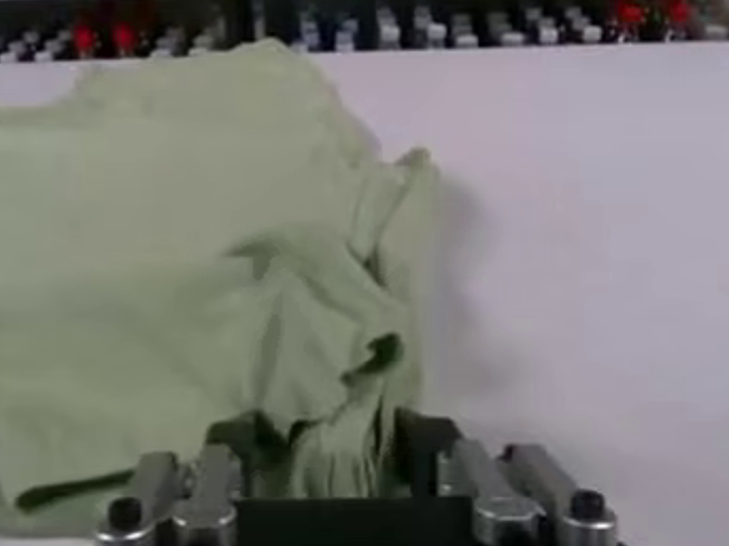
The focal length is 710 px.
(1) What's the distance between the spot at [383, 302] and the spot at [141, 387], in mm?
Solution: It comes to 95 millimeters.
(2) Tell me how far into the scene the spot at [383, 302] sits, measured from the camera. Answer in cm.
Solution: That's 26.9 centimeters.
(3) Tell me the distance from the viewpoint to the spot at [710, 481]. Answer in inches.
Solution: Somewhere near 8.9 inches.
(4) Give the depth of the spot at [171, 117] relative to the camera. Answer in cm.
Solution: I'd estimate 45.5 centimeters.
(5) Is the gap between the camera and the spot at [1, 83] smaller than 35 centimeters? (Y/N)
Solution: N.
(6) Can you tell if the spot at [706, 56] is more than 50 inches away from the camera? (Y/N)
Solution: N.
